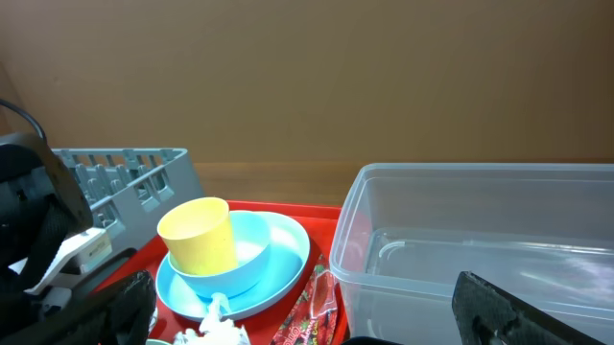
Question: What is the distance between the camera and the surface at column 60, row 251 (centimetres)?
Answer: Approx. 25.4 cm

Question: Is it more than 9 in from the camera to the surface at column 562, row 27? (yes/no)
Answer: Yes

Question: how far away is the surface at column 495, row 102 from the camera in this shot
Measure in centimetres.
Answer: Approx. 51.5 cm

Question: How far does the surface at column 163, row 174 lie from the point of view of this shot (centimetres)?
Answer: Approx. 46.2 cm

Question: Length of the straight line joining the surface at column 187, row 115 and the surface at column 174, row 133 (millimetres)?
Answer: Approx. 69 mm

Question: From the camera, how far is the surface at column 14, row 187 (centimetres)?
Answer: Approx. 17.3 cm

